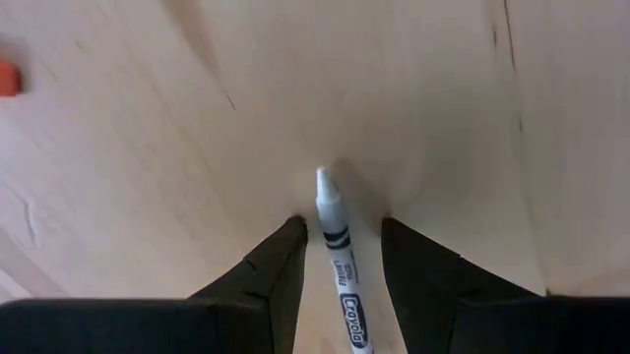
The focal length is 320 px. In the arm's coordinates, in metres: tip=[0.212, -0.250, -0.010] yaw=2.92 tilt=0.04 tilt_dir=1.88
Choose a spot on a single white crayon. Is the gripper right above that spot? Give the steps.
Single white crayon: pixel (338, 258)
Spot straight below the gripper: (346, 235)
Error right in the picture ~ -0.003 m
Error up in the picture ~ -0.005 m
Picture right, in the arm's axes = (cos(yaw), sin(yaw)) = (cos(2.92), sin(2.92)) = (-0.976, 0.220)
Picture up, in the arm's axes = (-sin(yaw), cos(yaw)) = (-0.220, -0.976)
Move = error right * picture right + error up * picture up = -0.003 * (-0.976, 0.220) + (-0.005) * (-0.220, -0.976) = (0.004, 0.004) m
New position = tip + move = (0.212, -0.250) + (0.004, 0.004) = (0.216, -0.246) m
Distance to move = sqrt(0.004**2 + 0.004**2) = 0.006 m
Lined up (within 0.02 m)? 0.006 < 0.02, so yes
